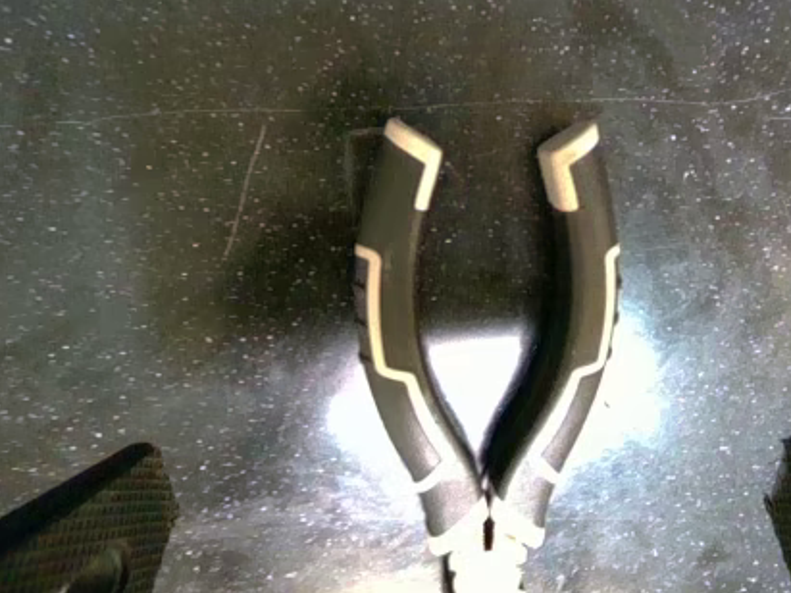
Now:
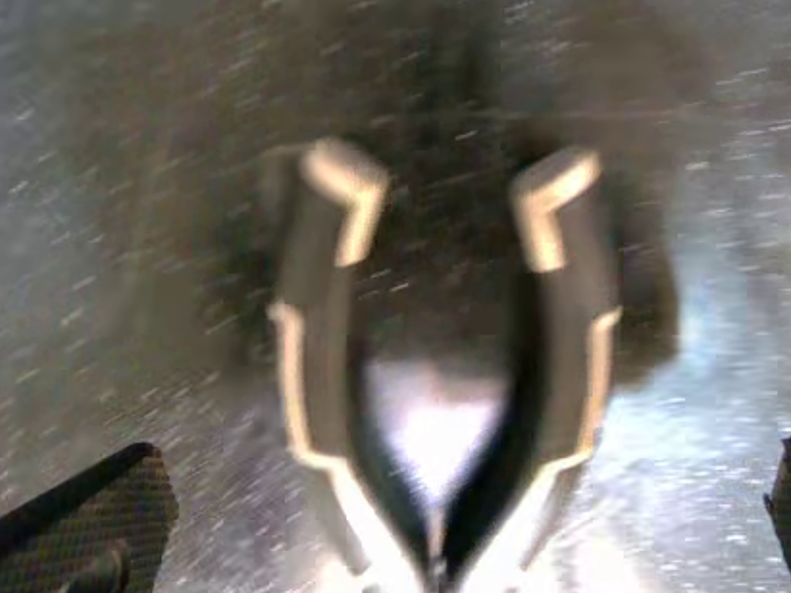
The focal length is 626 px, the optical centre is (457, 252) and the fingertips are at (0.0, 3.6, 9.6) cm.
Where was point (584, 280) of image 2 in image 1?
[597, 220]
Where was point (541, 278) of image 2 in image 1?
[565, 218]
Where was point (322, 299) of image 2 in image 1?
[398, 238]
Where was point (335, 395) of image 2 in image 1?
[407, 319]
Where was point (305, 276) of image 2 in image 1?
[386, 220]
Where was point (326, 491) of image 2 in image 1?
[397, 401]
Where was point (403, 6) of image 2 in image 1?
[449, 21]
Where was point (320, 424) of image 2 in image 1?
[393, 345]
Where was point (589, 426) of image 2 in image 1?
[605, 340]
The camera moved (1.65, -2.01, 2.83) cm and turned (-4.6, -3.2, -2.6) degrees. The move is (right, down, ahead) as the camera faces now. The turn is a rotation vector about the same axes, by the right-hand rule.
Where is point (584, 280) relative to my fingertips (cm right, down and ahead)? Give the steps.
In image 1: (597, 220)
Lens distortion: small
Without the rotation = (597, 220) rotated by (4.6, 3.2, 2.6) degrees = (638, 176)
Disparity in y = 176 − 280 = -104 px
Pixels from centre = 176 − 252 = -76 px
Depth = (focal length × move down − pixels from centre × move ahead) ÷ disparity = (626 × (-2.01) − (-76) × 2.83) ÷ (-104) = (-1258.26 − (-215.08)) ÷ (-104) = -1043.18 ÷ (-104) = 10.0 cm
Right of the camera = (x − centre x) × depth ÷ focal length = (584 − 457) × 10.0 ÷ 626 = 2.0 cm
Down from the camera = (y − centre y) × depth ÷ focal length = (280 − 252) × 10.0 ÷ 626 = 0.4 cm
Offset = (right, down, depth) − fingertips = (2.0, 0.4, 10.0) − (0.0, 3.6, 9.6) = (2.0, -3.2, 0.4) cm
Would the fingertips close on that exact spot? no
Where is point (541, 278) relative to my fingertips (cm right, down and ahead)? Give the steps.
In image 1: (565, 218)
Lens distortion: small
Without the rotation = (565, 218) rotated by (4.6, 3.2, 2.6) degrees = (605, 172)
Disparity in y = 172 − 278 = -106 px
Pixels from centre = 172 − 252 = -80 px
Depth = (focal length × move down − pixels from centre × move ahead) ÷ disparity = (626 × (-2.01) − (-80) × 2.83) ÷ (-106) = (-1258.26 − (-226.4)) ÷ (-106) = -1031.86 ÷ (-106) = 9.7 cm
Right of the camera = (x − centre x) × depth ÷ focal length = (541 − 457) × 9.7 ÷ 626 = 1.3 cm
Down from the camera = (y − centre y) × depth ÷ focal length = (278 − 252) × 9.7 ÷ 626 = 0.4 cm
Offset = (right, down, depth) − fingertips = (1.3, 0.4, 9.7) − (0.0, 3.6, 9.6) = (1.3, -3.2, 0.1) cm
Would the fingertips close on that exact spot? no
